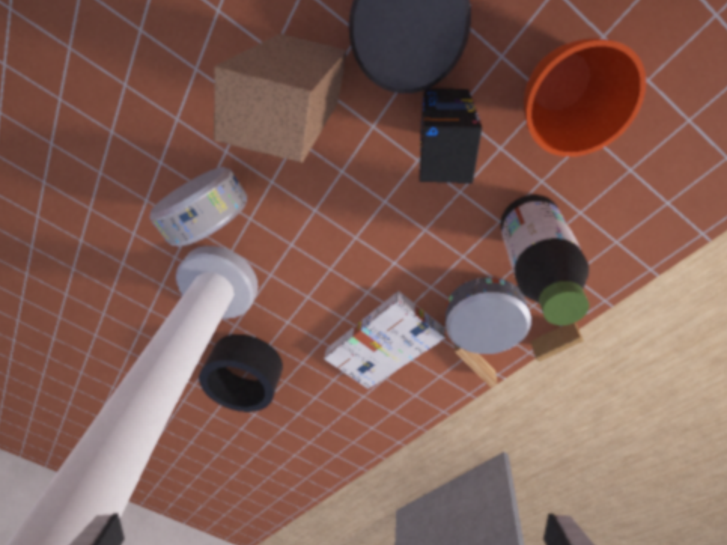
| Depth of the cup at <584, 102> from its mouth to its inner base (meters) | 0.062 |
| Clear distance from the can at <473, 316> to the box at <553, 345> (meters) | 0.032 |
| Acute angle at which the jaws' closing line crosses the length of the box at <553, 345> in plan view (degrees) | 45 |
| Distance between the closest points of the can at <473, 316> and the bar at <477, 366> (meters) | 0.006 |
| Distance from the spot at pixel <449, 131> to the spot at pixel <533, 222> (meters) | 0.133 |
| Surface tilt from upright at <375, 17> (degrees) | 90 |
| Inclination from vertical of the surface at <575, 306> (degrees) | 90 |
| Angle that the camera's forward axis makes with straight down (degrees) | 34 |
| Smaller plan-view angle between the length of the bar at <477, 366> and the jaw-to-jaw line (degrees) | 47 |
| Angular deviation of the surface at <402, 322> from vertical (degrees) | 90 |
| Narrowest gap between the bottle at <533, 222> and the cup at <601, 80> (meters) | 0.057 |
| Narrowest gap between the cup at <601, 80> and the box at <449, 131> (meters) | 0.034 |
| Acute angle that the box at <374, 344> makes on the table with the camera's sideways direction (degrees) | 49 |
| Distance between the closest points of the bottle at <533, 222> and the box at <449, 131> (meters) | 0.081 |
